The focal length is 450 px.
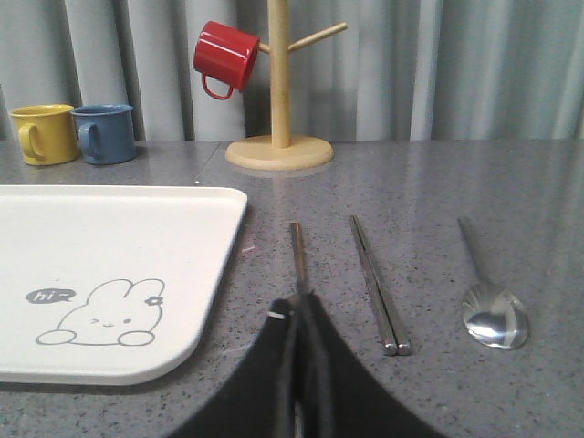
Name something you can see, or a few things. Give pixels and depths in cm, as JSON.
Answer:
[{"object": "tray", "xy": [109, 265], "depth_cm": 33.9}, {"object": "desk", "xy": [438, 182], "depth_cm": 51.3}, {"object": "fork", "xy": [297, 255], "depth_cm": 35.0}, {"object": "chopsticks", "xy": [376, 286], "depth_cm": 30.5}]

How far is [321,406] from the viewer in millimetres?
68

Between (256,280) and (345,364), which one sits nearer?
(345,364)

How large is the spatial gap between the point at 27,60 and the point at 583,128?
2.758 ft

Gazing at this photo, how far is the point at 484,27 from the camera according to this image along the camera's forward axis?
0.639m

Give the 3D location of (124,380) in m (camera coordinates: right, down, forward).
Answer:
(-0.079, 0.083, 0.218)

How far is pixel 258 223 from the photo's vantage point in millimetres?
412

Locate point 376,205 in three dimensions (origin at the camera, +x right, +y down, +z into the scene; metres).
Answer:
(0.087, -0.003, 0.449)

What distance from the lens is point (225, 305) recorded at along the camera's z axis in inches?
11.50

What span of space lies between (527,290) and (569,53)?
1.628 feet

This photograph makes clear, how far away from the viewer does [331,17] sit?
64.5 centimetres

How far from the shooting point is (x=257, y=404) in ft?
0.227

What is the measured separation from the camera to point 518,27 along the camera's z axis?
638 mm

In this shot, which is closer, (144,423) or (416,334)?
(144,423)

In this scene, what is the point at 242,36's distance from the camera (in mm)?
574

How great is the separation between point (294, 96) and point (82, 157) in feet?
1.033

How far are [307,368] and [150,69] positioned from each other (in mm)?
673

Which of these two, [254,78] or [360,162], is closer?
[360,162]
